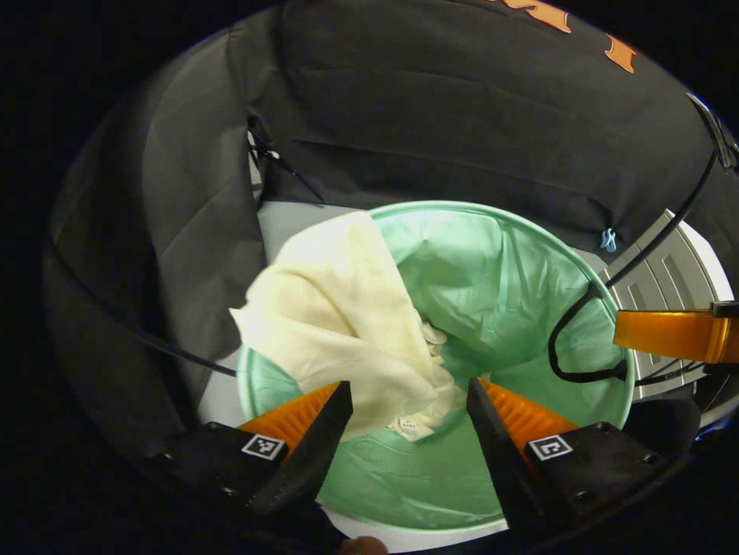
### how far away is the green laundry hamper at [533, 231] from the camera in this shot
I need it in centimetres.
25.9

### Along the viewing direction, how far away is the spot at [349, 207] (centimetres)?
102.4

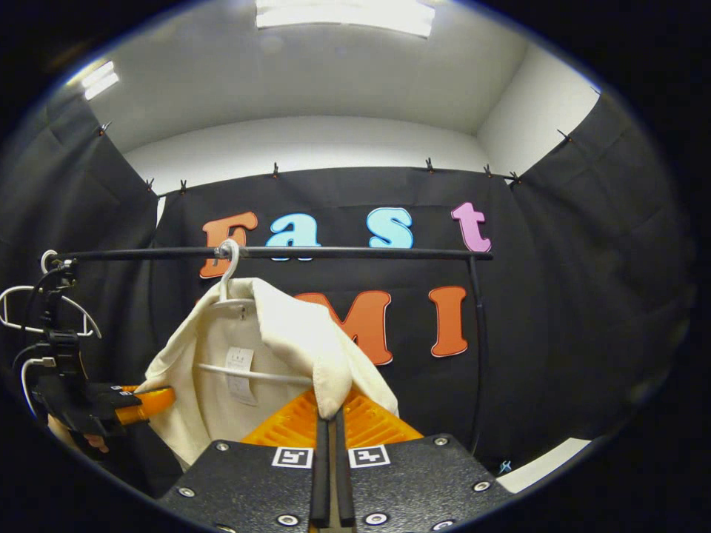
### how far away is the rail at [367, 253] from the camera in this shot
I need it in centimetres.
36.7

### Along the viewing direction, how far away is the black upright post at [482, 348] (centimetres)?
36.5

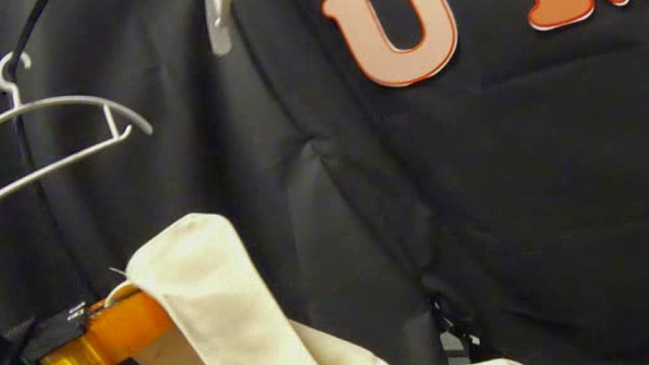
### how far away is the spot at [440, 185] from the camera in this shot
I need it in centimetres.
98.8

### Along the viewing direction, how far away is the spot at [274, 120] (centimetres)?
115.5

